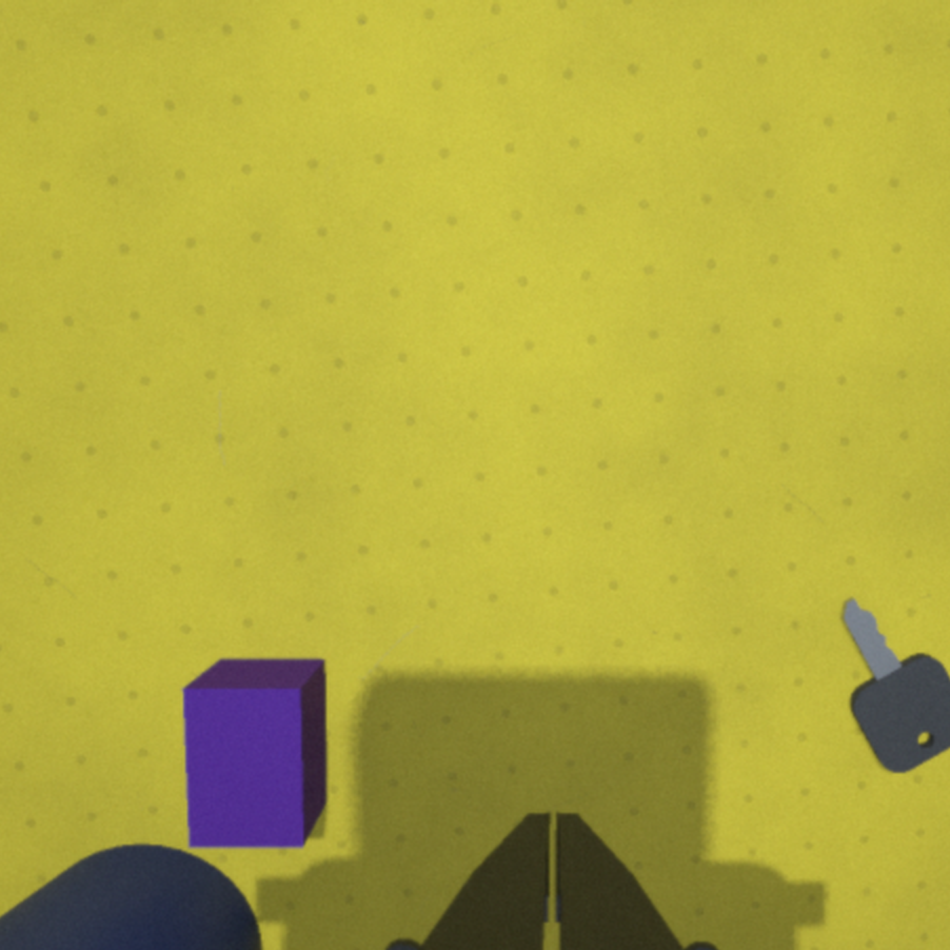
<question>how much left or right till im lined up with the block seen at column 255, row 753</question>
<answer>Left: 6 centimetres</answer>
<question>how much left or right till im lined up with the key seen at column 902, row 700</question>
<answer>Right: 8 centimetres</answer>
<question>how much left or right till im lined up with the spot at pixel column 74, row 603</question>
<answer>Left: 11 centimetres</answer>
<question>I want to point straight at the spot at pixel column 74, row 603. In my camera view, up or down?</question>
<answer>Up</answer>
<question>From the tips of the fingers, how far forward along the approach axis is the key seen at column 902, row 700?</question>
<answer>5 centimetres</answer>
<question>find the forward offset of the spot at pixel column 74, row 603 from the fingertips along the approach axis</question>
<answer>4 centimetres</answer>
